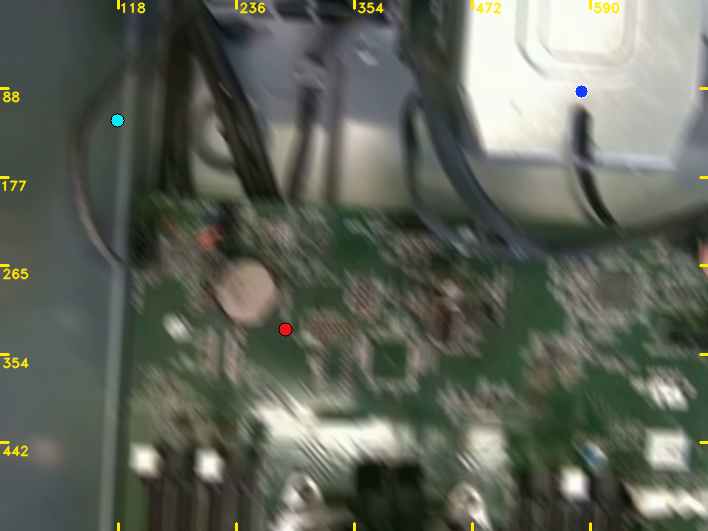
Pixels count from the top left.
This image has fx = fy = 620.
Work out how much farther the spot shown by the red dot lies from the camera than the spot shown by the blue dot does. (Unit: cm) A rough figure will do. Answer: 9 cm
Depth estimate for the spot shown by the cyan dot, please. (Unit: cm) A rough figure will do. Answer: 19 cm
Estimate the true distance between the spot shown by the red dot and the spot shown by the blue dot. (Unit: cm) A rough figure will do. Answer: 12 cm
